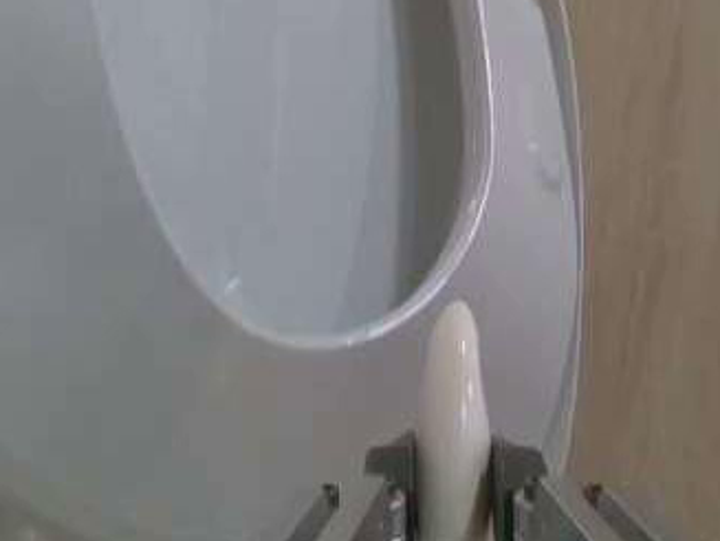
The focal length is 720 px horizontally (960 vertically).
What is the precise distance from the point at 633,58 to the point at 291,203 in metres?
0.57

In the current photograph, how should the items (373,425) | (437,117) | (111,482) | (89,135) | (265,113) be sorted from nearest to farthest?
(89,135) < (111,482) < (373,425) < (265,113) < (437,117)

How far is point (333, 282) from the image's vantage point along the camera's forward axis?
37.3 centimetres

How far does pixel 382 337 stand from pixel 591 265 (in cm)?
50.8

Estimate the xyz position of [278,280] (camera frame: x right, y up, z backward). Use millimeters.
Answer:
(-38, -3, -347)

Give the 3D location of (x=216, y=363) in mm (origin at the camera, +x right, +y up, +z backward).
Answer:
(-50, -25, -258)

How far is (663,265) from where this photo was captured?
68.3 centimetres

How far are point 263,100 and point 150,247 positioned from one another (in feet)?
0.42

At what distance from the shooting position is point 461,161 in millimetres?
369

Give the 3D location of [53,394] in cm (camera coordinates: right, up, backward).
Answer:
(-9.6, -2.9, -23.4)

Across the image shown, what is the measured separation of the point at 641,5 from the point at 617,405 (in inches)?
14.27

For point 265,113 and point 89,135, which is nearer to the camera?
point 89,135

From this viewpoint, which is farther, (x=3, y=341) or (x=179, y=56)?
(x=179, y=56)

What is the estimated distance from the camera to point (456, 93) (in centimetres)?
38.2

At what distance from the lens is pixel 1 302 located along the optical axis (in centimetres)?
21.9

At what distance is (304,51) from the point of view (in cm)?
37.2

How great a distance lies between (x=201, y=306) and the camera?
24.9 cm

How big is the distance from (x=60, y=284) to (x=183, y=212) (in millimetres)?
87

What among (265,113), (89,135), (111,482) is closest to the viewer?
(89,135)

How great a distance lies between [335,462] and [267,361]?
51 mm

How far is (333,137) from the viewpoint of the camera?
1.247 feet

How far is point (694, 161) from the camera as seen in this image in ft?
2.27

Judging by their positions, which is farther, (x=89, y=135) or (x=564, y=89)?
(x=564, y=89)
